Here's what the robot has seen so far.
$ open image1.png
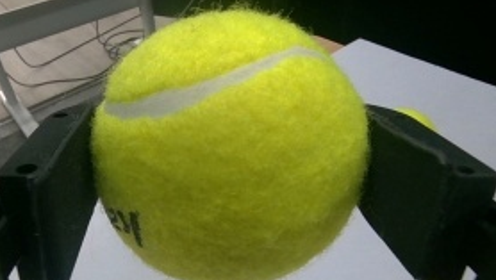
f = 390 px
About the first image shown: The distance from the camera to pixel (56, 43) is 225.3 centimetres.
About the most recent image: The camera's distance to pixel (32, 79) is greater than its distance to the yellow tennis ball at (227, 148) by 182.9 centimetres.
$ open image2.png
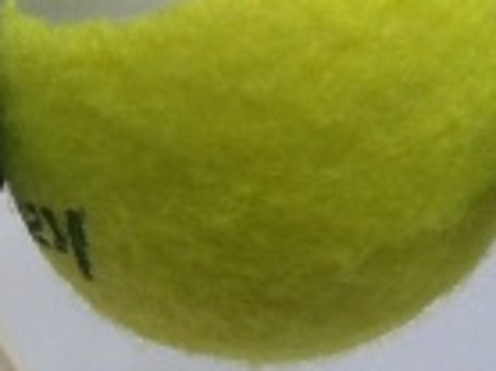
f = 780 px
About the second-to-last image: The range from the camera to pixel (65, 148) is 8.2 centimetres.
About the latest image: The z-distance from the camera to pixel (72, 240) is 9.6 centimetres.
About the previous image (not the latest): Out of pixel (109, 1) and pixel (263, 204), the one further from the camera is pixel (109, 1).
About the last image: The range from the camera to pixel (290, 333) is 9.5 centimetres.
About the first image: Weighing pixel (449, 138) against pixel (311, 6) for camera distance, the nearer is pixel (449, 138).
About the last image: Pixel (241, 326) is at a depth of 9.5 centimetres.
